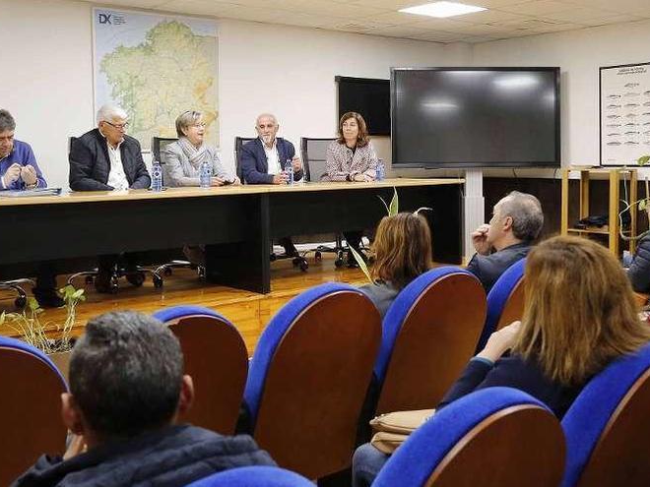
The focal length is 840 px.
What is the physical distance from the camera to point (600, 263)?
168 cm

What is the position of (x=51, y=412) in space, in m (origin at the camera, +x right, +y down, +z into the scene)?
(-0.57, 0.35, 1.74)

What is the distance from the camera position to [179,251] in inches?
267

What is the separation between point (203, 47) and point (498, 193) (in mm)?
3833

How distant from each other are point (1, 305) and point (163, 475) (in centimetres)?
457

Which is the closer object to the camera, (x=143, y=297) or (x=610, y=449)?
(x=610, y=449)

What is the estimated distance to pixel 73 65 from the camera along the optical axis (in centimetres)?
691

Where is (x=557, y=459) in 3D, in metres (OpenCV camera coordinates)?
(0.35, 0.33, 1.25)

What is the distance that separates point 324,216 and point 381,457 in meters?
4.30

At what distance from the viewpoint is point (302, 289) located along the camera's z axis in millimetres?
5633

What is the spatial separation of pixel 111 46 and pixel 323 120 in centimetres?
238

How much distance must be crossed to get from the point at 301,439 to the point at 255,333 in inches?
103

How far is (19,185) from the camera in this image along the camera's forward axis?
5114 millimetres

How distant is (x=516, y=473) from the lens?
1189 mm

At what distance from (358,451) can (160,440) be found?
2.95 feet

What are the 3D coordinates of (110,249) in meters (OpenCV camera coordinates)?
(-1.27, 0.04, 4.99)

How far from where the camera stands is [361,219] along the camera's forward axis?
6359mm

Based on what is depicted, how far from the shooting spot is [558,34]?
349 inches

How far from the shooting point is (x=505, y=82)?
8638 mm

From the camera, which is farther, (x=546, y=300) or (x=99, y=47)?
(x=99, y=47)

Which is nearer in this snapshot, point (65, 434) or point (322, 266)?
point (65, 434)

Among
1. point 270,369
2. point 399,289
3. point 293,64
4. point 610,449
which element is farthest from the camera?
point 293,64

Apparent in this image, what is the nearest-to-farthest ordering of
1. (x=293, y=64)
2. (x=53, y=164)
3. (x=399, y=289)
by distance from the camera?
1. (x=399, y=289)
2. (x=53, y=164)
3. (x=293, y=64)
